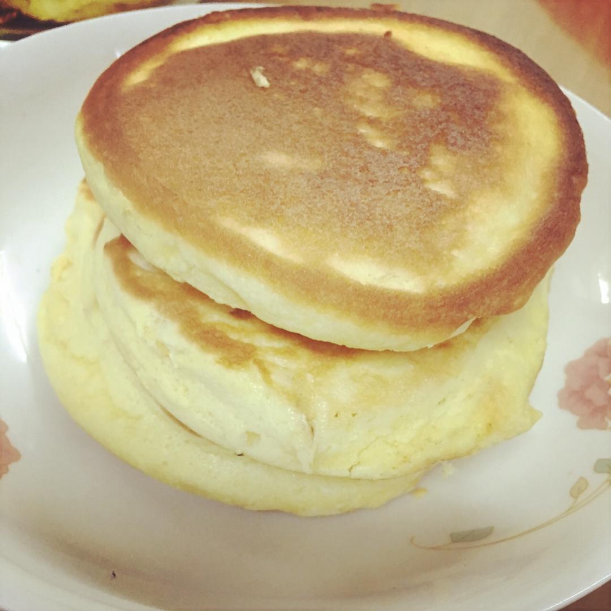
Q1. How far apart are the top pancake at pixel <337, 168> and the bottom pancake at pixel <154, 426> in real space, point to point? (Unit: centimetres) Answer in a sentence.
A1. The vector from the top pancake at pixel <337, 168> to the bottom pancake at pixel <154, 426> has a length of 7.4 cm.

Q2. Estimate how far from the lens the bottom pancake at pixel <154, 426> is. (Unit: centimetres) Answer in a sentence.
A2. In camera coordinates, the bottom pancake at pixel <154, 426> has a depth of 21.1 cm.

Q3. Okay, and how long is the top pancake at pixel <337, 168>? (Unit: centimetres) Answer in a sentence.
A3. The estimated length of the top pancake at pixel <337, 168> is 10.8 cm.

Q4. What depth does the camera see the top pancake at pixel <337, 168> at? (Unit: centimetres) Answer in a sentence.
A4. The camera sees the top pancake at pixel <337, 168> at a depth of 19.0 cm.

